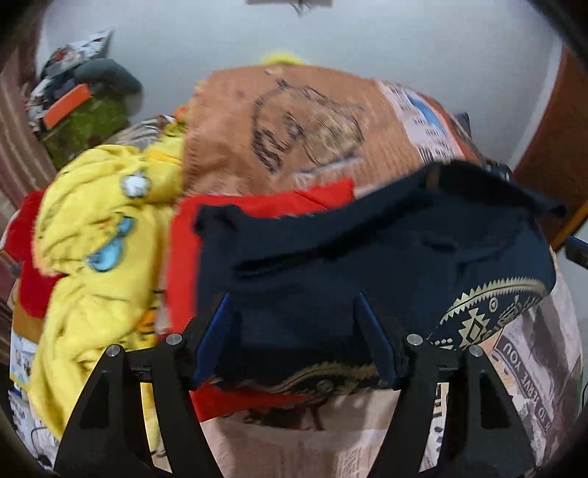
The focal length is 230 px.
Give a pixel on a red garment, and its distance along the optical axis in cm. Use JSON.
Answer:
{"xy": [257, 205], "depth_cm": 26.4}

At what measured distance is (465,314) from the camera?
127 millimetres

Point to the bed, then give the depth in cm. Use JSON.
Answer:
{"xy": [301, 121], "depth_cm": 35.7}

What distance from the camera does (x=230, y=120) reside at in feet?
1.00

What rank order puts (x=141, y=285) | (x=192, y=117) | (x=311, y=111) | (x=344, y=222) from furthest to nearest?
1. (x=311, y=111)
2. (x=192, y=117)
3. (x=141, y=285)
4. (x=344, y=222)

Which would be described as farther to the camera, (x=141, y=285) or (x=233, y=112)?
(x=233, y=112)

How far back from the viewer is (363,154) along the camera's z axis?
364 mm

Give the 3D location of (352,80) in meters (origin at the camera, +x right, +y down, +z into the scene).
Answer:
(0.147, -0.394, 0.457)

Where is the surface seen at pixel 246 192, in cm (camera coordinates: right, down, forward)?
(-7.4, -7.1, 34.7)

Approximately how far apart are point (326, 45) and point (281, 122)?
3.163 feet

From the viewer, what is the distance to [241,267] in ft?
0.50

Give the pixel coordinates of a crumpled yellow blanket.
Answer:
(95, 235)

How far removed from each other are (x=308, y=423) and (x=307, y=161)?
1.232 feet

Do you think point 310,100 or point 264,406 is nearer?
point 264,406

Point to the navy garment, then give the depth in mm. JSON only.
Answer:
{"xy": [367, 257], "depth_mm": 152}

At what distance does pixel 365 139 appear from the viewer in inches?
15.05

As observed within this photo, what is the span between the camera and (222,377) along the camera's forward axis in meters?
0.14

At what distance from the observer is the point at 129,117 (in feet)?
3.43

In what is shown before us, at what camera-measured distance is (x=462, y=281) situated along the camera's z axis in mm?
135

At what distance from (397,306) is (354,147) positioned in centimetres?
32.5

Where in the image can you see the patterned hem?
(488, 312)

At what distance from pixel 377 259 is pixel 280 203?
0.510ft
